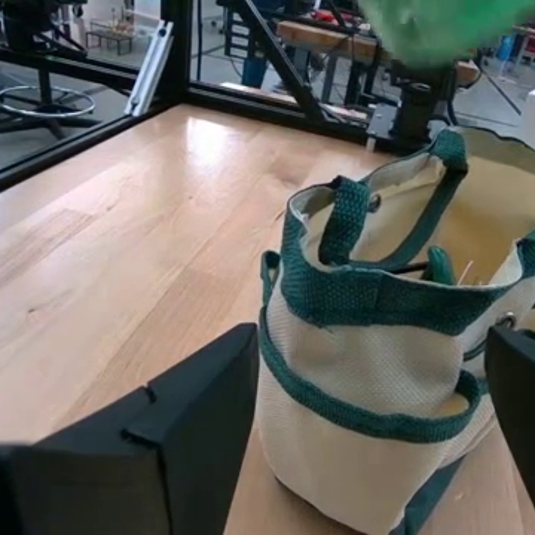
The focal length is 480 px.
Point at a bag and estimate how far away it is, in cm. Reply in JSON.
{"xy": [474, 214], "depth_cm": 30.3}
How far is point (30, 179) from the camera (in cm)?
44.3
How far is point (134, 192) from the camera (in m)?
0.46
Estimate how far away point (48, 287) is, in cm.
31.7
